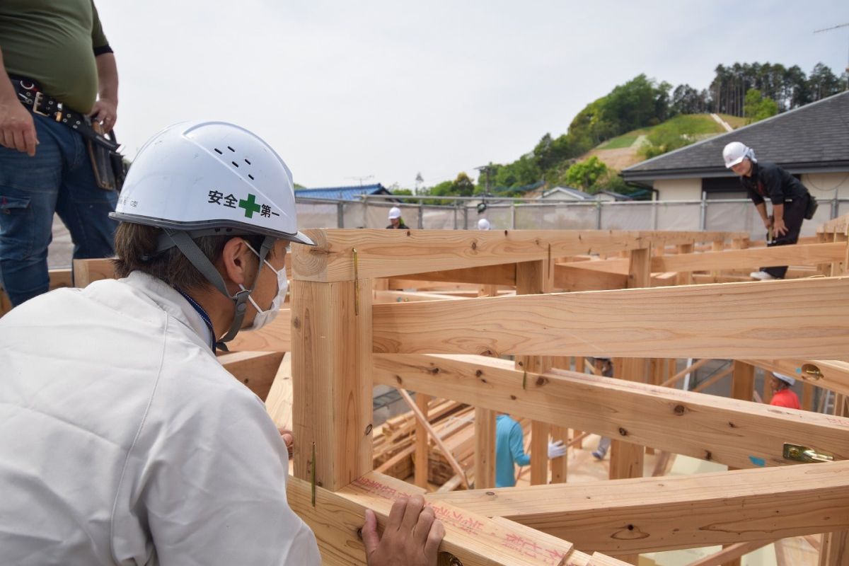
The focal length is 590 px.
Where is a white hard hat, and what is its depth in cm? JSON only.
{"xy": [209, 184], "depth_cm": 81.1}
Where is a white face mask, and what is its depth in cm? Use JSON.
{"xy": [274, 303], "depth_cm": 92.2}
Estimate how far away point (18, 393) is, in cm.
68.3
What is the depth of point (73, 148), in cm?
124.8
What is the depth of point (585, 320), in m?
0.842
